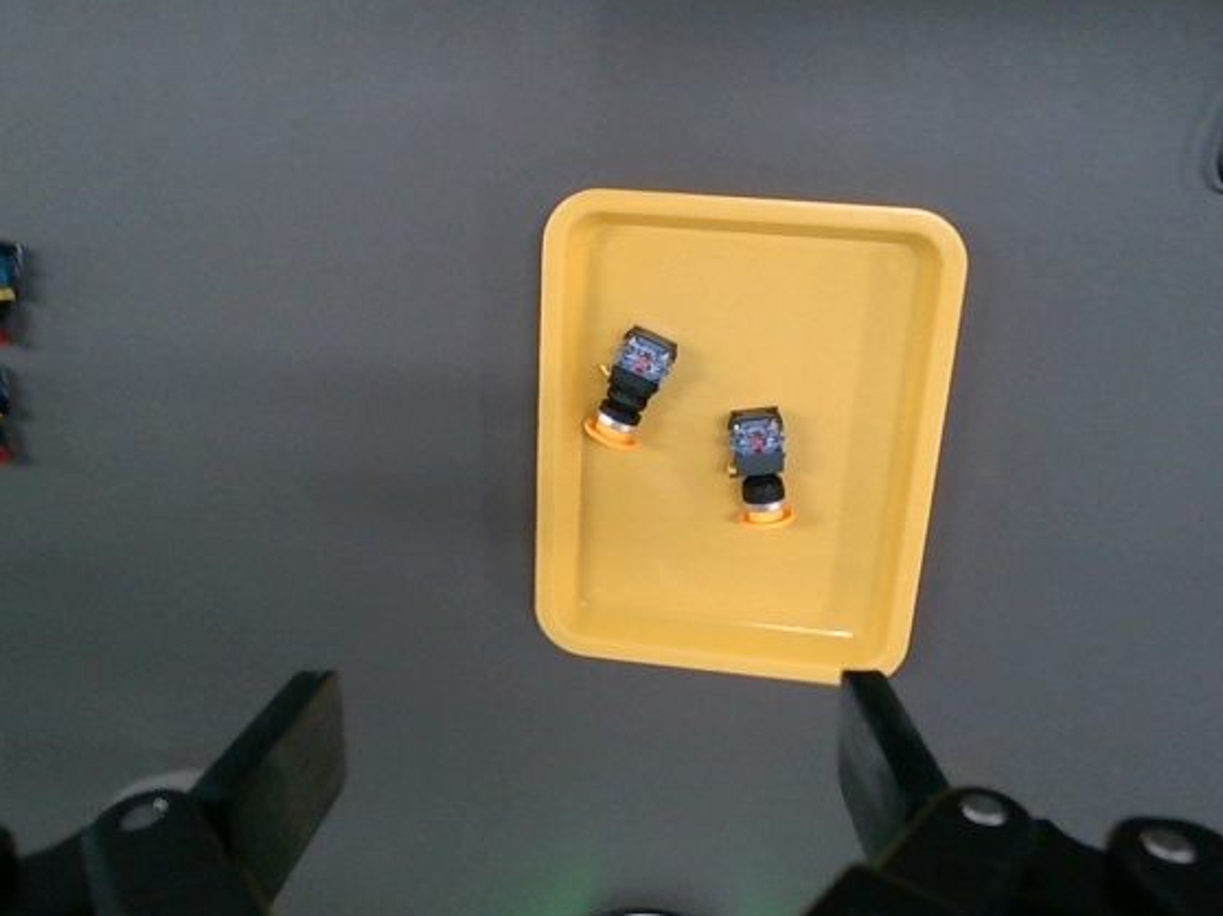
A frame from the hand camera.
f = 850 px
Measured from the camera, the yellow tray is fifty-six centimetres away.
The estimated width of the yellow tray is twenty-six centimetres.
